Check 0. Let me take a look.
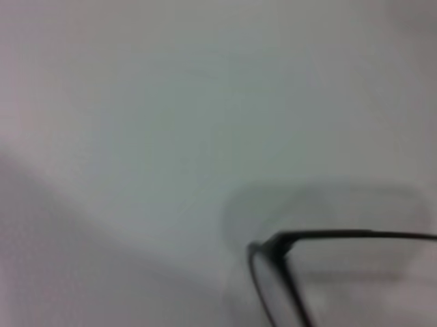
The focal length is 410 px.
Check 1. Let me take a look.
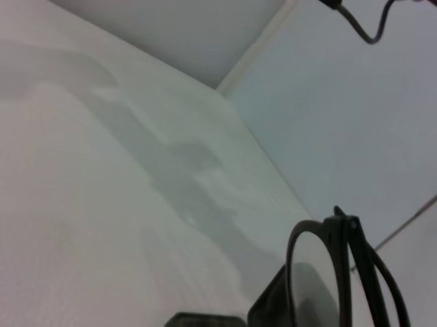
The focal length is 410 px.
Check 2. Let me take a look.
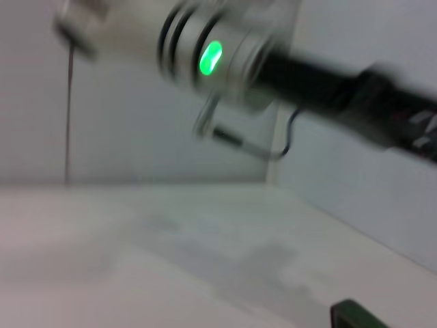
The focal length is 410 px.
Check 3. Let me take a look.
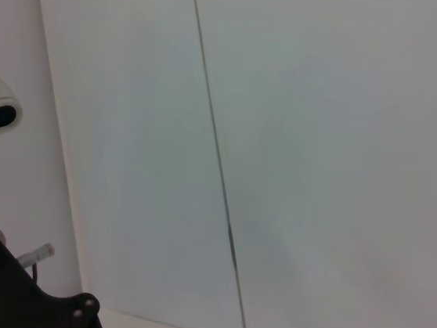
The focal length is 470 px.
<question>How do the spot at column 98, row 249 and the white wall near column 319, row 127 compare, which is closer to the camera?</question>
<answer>white wall near column 319, row 127</answer>
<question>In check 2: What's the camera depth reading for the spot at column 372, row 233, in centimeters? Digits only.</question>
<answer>60.6</answer>
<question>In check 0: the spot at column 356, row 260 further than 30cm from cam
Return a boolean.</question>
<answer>False</answer>
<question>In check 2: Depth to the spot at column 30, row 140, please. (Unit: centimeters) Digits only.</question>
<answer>58.7</answer>
